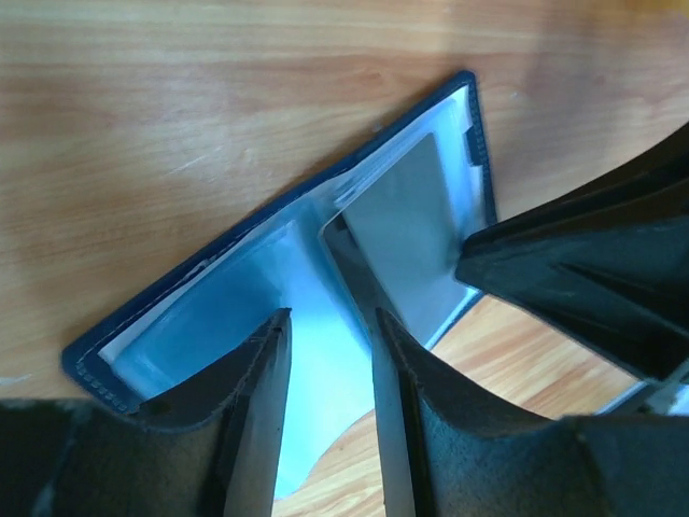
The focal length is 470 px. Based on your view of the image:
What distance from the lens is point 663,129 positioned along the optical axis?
0.899ft

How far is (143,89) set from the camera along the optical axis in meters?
0.109

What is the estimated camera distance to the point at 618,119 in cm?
24.0

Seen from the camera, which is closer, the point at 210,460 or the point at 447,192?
the point at 210,460

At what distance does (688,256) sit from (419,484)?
123mm

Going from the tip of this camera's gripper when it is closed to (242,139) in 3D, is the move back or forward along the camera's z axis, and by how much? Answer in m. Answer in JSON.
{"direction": "back", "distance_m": 0.021}

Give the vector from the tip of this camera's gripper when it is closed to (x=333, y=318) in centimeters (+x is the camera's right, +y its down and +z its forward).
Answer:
(0.1, 0.3, 1.9)

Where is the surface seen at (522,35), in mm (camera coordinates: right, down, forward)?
(67, -85, 177)

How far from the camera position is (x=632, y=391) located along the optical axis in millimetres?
419

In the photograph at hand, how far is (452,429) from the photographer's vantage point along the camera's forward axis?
5.8cm

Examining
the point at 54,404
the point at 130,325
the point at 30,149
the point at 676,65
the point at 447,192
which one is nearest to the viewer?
the point at 54,404

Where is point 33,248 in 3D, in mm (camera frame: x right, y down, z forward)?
(-73, -2, 107)

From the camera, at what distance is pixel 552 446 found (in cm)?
3.6

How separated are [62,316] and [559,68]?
0.204 metres

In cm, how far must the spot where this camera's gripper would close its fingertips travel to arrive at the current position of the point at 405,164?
5.8

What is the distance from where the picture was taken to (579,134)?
224 mm

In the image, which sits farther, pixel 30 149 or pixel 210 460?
pixel 30 149

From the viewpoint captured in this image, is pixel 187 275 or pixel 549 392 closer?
pixel 187 275

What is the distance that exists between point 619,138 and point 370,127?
0.553 ft

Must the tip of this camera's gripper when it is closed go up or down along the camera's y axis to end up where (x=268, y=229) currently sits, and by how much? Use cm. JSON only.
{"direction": "up", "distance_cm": 2.8}

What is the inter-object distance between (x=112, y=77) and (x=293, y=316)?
3.49 inches

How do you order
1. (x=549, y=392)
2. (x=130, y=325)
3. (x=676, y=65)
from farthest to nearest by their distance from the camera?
(x=549, y=392), (x=676, y=65), (x=130, y=325)

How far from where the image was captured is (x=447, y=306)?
0.201 m

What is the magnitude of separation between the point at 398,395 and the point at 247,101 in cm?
8.6

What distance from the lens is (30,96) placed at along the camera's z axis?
9.7 centimetres

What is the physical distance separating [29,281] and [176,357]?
45 mm

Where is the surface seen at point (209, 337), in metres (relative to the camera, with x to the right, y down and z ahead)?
(-0.042, 0.024, 0.142)
